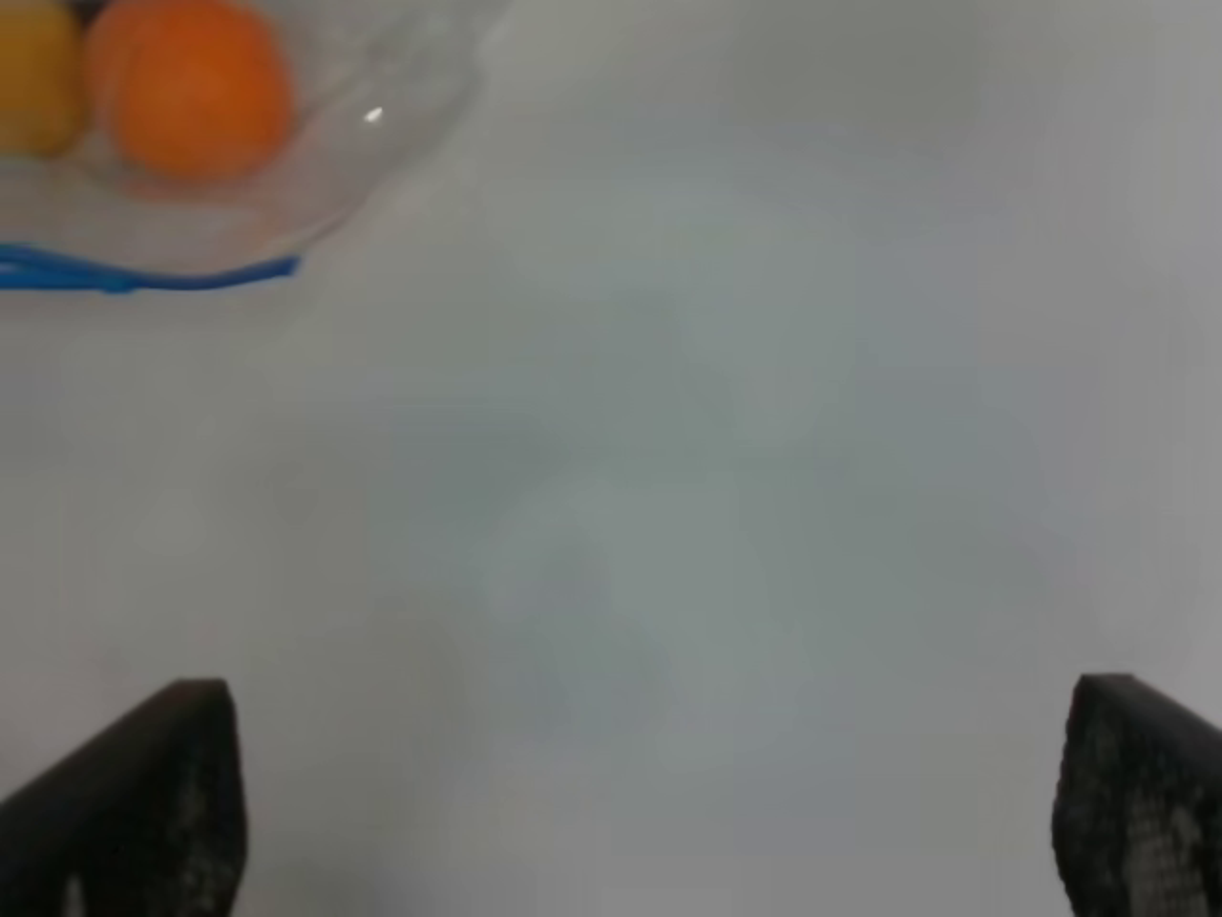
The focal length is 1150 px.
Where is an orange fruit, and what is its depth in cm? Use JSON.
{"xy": [188, 85], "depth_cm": 40.8}
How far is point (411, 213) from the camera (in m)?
0.442
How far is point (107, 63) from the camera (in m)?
0.417
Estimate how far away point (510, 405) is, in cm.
41.1
